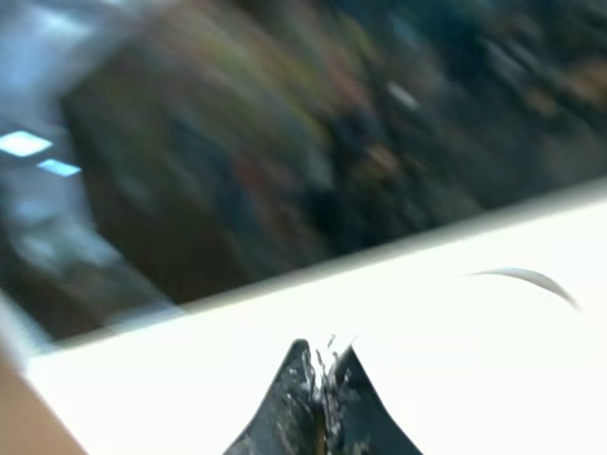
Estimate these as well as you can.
Tell me the distance from the camera to the surface at 579,346. (in cm) 47.1
What's the range from the camera to the surface at 493,238, in cm? 47.9
ok so the surface at 214,391 and the surface at 447,63, which one is further away from the camera in this shot surface at 214,391
I need to know which is nearer the camera, the surface at 43,315 or the surface at 199,408. surface at 199,408
i need the depth for the surface at 531,75
(in cm) 55.0
